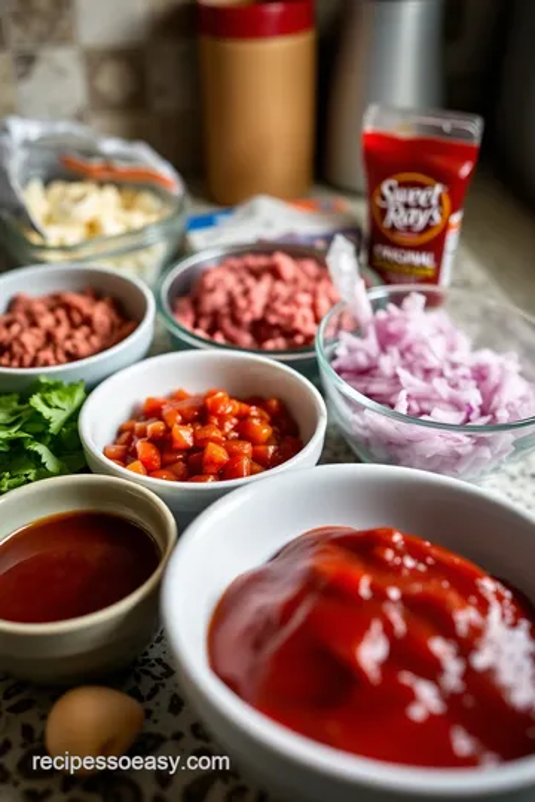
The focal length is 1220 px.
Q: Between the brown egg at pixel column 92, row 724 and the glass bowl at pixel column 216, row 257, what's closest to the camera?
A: the brown egg
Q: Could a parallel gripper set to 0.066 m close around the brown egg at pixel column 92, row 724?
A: yes
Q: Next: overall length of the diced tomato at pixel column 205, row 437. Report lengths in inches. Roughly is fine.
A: about 4 in
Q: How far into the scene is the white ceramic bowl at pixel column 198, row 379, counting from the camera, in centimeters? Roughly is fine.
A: about 69 cm
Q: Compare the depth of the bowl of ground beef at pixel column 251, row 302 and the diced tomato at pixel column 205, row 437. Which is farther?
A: the bowl of ground beef
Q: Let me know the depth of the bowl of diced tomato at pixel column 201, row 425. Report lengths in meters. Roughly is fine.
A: about 0.65 m
